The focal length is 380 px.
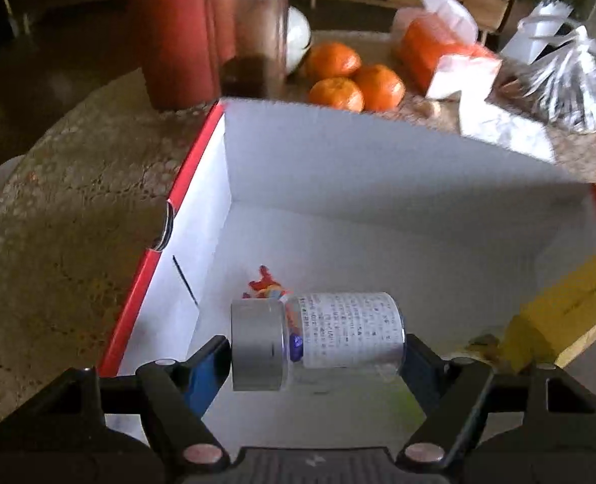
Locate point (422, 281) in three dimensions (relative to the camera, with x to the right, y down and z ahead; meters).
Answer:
(0.096, 0.030, 0.282)

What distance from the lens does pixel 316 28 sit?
1.440 metres

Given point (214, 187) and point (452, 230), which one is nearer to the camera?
point (214, 187)

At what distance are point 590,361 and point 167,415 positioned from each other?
0.826 feet

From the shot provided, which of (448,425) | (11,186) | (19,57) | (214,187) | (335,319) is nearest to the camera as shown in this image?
(448,425)

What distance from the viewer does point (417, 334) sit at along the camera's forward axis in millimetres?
259

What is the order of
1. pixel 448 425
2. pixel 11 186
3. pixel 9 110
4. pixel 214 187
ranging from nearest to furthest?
pixel 448 425 → pixel 214 187 → pixel 11 186 → pixel 9 110

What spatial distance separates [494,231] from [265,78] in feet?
0.747

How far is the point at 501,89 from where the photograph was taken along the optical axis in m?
0.430

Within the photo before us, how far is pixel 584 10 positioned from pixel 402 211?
1.740 metres

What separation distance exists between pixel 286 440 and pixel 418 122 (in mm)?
339

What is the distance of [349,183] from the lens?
0.271 metres

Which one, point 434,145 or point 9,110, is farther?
point 9,110

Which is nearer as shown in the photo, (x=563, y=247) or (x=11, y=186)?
(x=563, y=247)

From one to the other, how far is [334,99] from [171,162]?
0.544 feet

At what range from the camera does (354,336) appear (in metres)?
0.126

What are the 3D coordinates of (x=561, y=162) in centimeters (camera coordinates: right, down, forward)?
(32.3, -10.1, 37.7)

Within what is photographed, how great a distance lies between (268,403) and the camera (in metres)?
0.231

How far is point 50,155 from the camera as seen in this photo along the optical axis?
1.133 ft

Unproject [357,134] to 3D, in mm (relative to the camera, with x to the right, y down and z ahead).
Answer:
(38, -69, 235)

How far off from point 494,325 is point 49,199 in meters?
0.416

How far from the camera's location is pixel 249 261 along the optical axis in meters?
0.285

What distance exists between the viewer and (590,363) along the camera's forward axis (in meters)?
0.185
